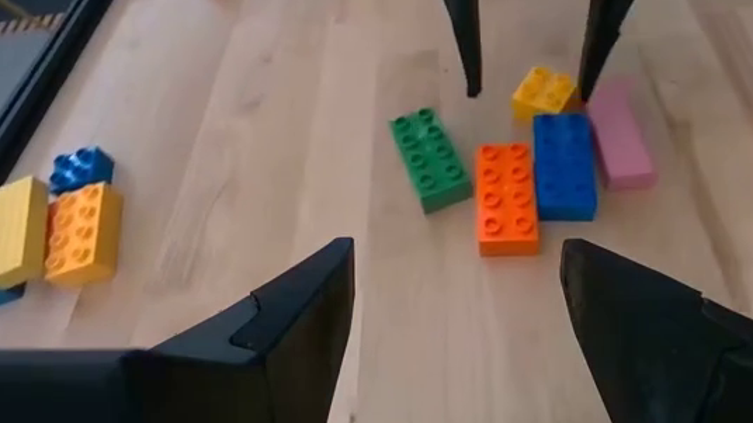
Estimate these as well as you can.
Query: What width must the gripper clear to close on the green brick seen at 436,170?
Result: 3.0 cm.
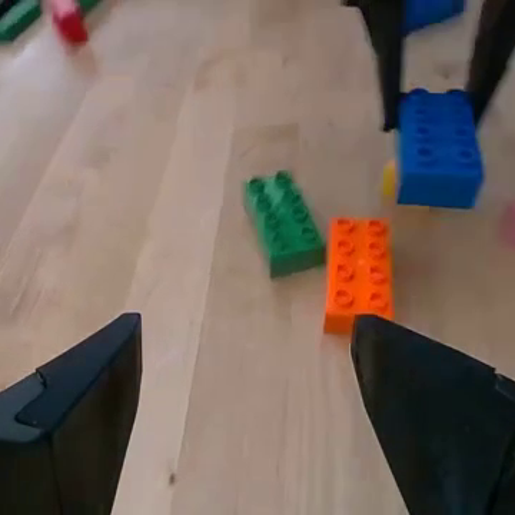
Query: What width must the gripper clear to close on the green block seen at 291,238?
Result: 3.1 cm.
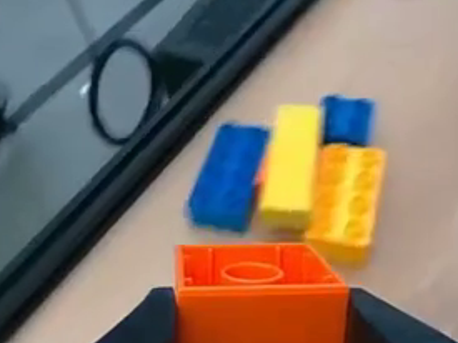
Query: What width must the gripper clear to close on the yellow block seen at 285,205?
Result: 2.5 cm.
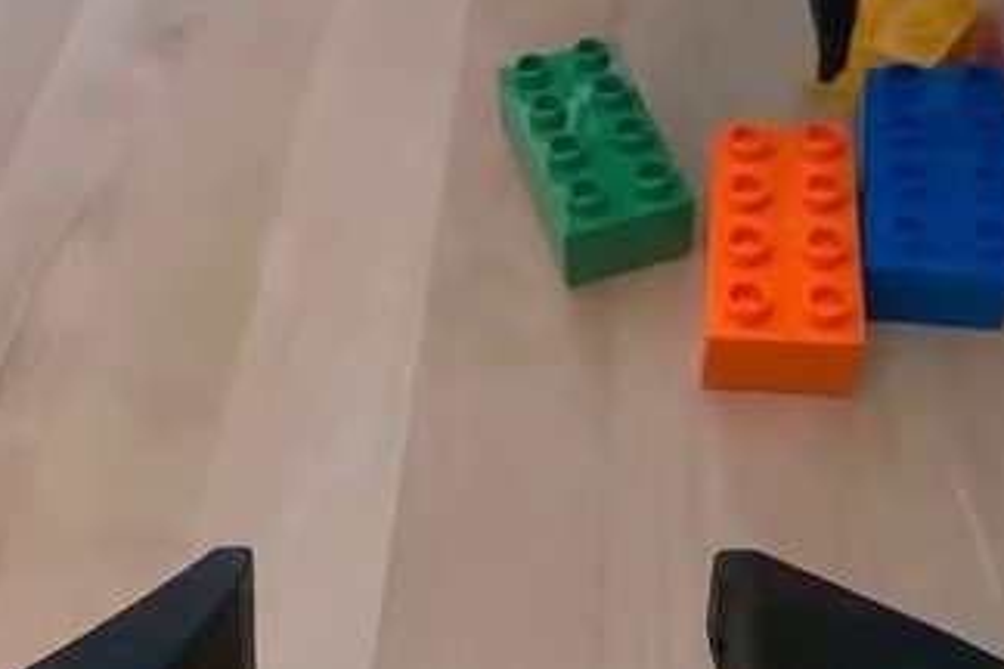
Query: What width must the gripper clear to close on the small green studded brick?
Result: 3.2 cm.
